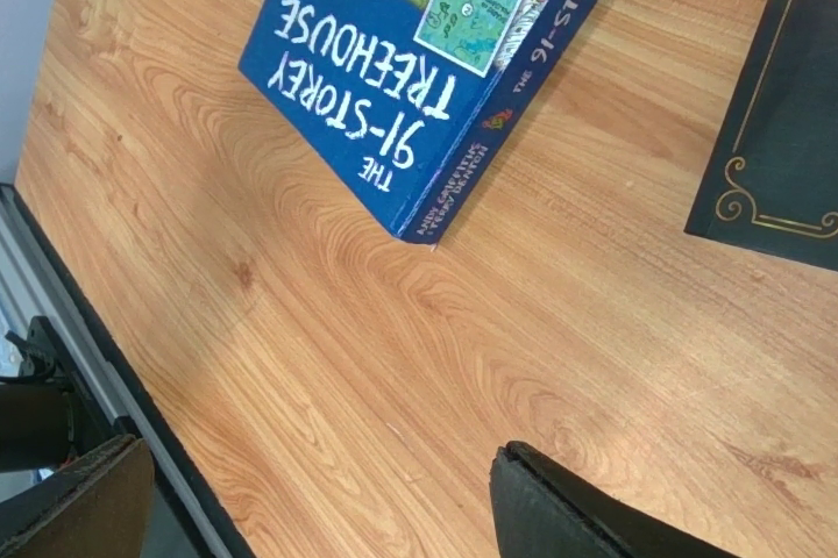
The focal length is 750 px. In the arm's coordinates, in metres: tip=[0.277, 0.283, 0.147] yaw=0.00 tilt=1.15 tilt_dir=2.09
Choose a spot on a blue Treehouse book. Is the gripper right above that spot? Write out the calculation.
Blue Treehouse book: pixel (405, 42)
Going straight down, the gripper lands at: (630, 431)
Error right in the picture ≈ -0.067 m
Error up in the picture ≈ 0.140 m
Picture right, in the arm's axes = (cos(yaw), sin(yaw)) = (cos(0.00), sin(0.00)) = (1.000, 0.000)
Picture up, in the arm's axes = (-sin(yaw), cos(yaw)) = (0.000, 1.000)
Move = error right × picture right + error up × picture up = -0.067 × (1.000, 0.000) + 0.140 × (0.000, 1.000) = (-0.067, 0.140) m
Goal = tip + move = (0.277, 0.283) + (-0.067, 0.140) = (0.210, 0.423) m
Distance to move = √((-0.067)² + 0.140²) = 0.155 m
Lined up (within 0.02 m)? 0.155 ≥ 0.02, so no
